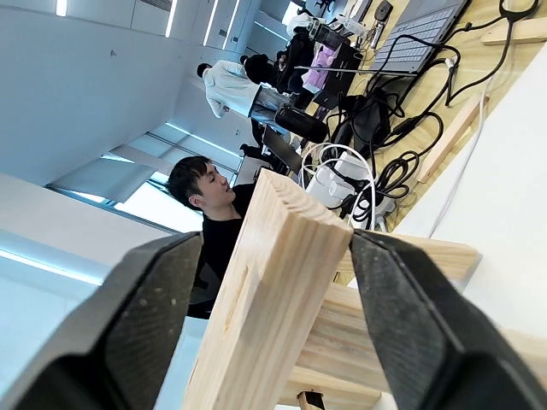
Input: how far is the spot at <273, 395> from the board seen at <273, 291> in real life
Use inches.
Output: Best guess: 2.1 inches.
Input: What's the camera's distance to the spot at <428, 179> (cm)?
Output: Its depth is about 38.9 centimetres.
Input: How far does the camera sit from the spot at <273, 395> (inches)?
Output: The depth is 4.6 inches.
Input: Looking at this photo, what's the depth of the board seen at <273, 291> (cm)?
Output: Somewhere near 10.1 centimetres.
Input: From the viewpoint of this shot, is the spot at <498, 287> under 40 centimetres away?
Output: yes
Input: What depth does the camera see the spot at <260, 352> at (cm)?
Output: Approximately 11.0 centimetres.
